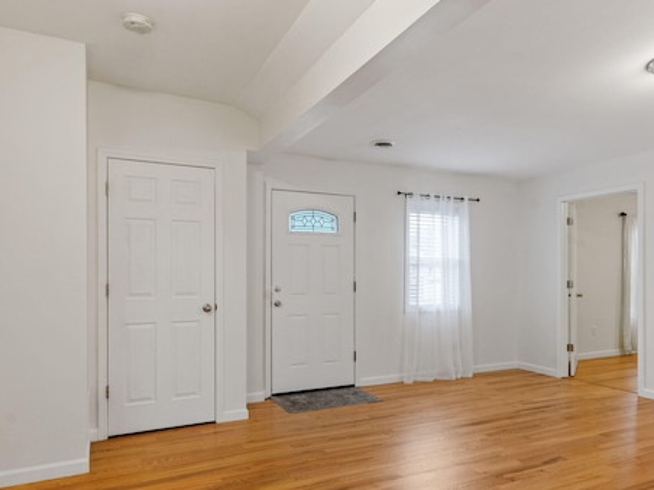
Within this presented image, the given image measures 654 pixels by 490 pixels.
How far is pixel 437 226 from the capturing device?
18.1ft

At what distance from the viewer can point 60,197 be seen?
3.00 meters

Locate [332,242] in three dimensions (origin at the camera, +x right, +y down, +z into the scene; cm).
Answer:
(7, -2, 506)

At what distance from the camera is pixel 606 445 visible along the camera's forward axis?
3137 millimetres

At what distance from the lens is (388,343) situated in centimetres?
525

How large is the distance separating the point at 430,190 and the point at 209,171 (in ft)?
8.72

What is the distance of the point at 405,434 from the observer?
3505mm

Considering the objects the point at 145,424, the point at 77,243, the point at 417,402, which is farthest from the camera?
the point at 417,402

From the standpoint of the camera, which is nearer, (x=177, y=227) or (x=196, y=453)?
(x=196, y=453)

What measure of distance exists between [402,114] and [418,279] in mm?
2265

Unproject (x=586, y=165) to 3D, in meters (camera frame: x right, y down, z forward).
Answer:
(2.89, -0.88, 5.11)

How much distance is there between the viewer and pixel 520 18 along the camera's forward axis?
228 cm

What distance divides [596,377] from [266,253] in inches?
160

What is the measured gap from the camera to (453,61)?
109 inches

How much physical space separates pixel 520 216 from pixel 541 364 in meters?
1.92

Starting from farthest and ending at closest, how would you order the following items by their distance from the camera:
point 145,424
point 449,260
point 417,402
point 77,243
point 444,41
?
point 449,260, point 417,402, point 145,424, point 77,243, point 444,41

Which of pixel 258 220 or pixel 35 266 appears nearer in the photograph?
pixel 35 266

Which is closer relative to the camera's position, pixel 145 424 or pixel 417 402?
pixel 145 424

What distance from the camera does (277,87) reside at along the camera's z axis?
11.5 ft

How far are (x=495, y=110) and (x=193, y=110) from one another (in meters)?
2.36

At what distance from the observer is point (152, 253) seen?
12.5 feet

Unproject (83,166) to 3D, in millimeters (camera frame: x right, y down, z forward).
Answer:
(-1461, -466, 3060)

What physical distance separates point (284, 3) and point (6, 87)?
5.58 ft
